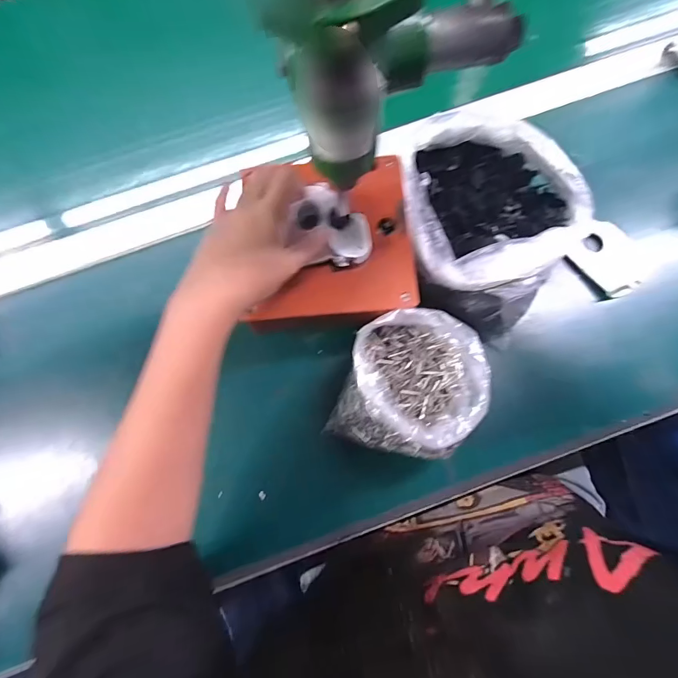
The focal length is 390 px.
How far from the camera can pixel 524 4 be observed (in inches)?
33.06

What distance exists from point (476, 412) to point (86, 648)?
27.8 cm

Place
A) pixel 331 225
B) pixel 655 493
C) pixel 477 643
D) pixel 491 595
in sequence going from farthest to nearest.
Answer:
pixel 655 493 → pixel 331 225 → pixel 491 595 → pixel 477 643

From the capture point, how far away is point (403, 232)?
1.123 feet

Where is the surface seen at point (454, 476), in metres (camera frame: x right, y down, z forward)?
(0.107, 0.128, 0.361)

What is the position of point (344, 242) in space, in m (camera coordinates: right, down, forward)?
(0.005, -0.081, 0.328)

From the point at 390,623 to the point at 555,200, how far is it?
1.347 feet

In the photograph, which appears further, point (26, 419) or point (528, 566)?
point (26, 419)

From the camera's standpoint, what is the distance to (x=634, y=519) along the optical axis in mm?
676

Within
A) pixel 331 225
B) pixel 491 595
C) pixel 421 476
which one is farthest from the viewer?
pixel 421 476

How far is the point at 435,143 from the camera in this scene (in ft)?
1.262

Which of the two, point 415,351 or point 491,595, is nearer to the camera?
point 491,595

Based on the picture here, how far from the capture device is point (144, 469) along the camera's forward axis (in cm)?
24.3

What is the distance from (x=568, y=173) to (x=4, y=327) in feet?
1.936

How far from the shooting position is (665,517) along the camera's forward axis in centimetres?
63.3

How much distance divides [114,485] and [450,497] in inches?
10.72

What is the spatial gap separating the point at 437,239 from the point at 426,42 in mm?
178

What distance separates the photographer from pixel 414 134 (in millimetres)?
385

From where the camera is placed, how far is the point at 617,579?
0.195 meters

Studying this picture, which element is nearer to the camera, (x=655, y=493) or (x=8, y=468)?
(x=8, y=468)

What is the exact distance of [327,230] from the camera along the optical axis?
0.326 metres

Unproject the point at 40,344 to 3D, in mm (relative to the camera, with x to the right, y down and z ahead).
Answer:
(-308, 6, 402)

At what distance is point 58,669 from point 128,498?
0.273 feet
